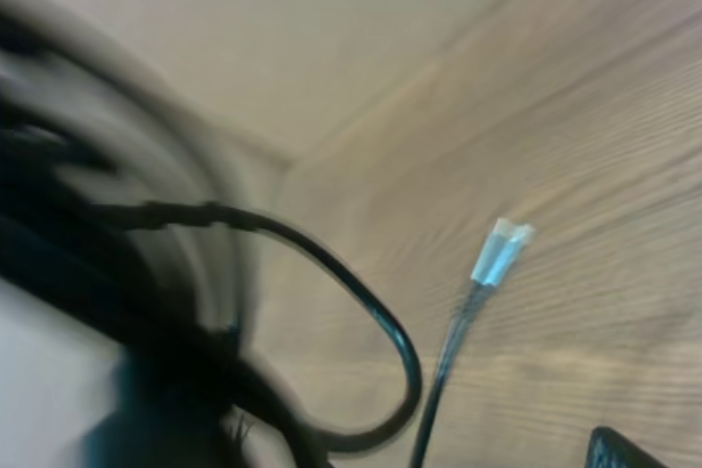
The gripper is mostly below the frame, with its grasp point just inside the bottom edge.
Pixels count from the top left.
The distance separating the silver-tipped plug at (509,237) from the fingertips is 317 mm.
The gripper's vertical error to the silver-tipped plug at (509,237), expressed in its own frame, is 78 mm down.
